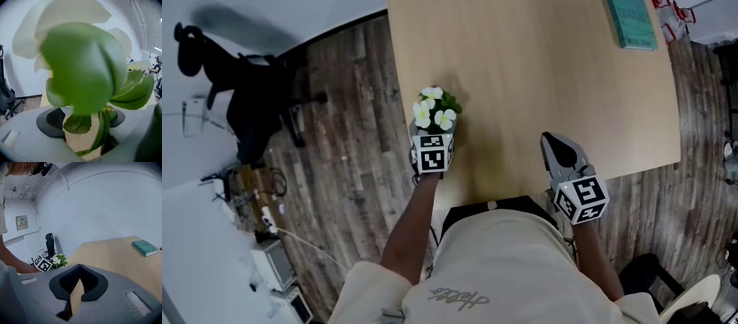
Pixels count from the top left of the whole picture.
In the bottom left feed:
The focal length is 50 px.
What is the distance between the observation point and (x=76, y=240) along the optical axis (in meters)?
1.083

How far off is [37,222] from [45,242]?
904mm

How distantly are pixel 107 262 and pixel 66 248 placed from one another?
1.172m

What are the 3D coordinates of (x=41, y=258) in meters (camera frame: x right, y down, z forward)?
(-0.199, 0.081, 0.196)

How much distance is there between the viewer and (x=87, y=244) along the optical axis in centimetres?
82.0

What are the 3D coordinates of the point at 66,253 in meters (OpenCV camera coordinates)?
(-0.454, 0.332, 1.396)

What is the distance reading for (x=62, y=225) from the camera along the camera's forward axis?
3.551 feet

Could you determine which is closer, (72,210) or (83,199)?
(83,199)

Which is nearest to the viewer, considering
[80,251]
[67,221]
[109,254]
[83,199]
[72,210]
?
[109,254]

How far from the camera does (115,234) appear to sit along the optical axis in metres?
0.719

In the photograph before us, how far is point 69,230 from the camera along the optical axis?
3.460 feet

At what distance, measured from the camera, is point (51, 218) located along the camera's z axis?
1144 mm

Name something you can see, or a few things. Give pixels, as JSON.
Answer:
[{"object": "teal book", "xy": [144, 248]}]

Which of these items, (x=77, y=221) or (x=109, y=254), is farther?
(x=77, y=221)

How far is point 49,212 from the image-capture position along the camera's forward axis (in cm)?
109.4

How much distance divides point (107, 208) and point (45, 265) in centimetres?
102.4

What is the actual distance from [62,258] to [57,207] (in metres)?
1.288

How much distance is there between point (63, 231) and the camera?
113.3cm
